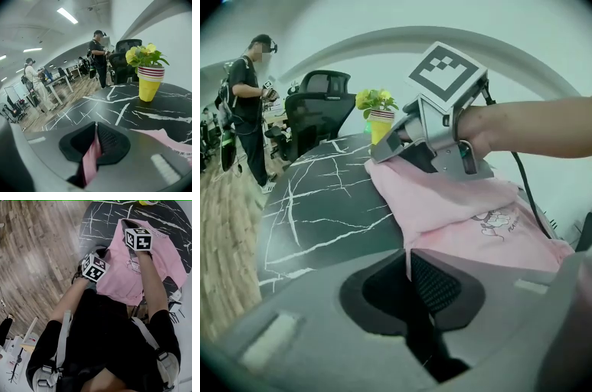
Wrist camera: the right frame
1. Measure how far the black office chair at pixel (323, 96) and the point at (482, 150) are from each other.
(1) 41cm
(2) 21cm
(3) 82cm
3
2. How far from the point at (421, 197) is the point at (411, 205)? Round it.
2cm.
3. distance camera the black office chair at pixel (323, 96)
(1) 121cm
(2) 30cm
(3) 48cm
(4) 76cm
3
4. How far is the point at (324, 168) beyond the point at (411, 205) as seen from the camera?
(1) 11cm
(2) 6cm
2
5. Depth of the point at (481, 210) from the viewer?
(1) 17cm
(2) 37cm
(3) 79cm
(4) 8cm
1
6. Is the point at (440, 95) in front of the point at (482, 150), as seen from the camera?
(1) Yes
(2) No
1
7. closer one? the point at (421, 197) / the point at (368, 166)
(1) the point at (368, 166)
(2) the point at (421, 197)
2
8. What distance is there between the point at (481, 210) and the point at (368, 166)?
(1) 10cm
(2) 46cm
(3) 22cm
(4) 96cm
3
